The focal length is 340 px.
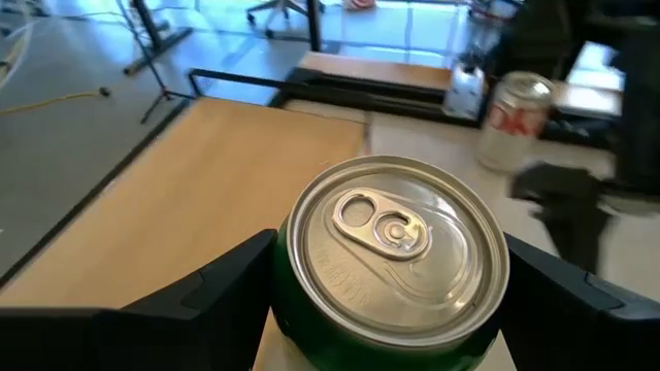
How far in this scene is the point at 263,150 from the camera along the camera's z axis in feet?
1.018

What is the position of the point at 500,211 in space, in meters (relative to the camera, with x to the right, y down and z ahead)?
(0.213, 0.029, 0.423)

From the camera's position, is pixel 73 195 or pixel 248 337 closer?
pixel 248 337

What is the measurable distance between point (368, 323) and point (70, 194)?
2.113m

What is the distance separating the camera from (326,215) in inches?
3.35

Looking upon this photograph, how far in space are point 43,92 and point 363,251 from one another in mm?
3162

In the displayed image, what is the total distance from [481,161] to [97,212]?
45.9 cm

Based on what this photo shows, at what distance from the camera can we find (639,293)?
0.347 m

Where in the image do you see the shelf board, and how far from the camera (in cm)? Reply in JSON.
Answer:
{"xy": [197, 196], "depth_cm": 27.9}

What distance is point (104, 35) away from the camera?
2.888 meters

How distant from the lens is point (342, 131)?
0.321 m

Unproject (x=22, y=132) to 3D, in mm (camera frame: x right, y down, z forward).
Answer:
(-1942, -353, 2064)

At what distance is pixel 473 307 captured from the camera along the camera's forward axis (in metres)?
0.071

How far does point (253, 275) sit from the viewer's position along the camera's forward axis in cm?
8.6

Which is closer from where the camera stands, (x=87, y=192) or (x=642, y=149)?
(x=642, y=149)

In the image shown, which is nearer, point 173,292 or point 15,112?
point 173,292

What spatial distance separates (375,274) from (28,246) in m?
2.002

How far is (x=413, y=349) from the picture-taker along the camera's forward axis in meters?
0.066
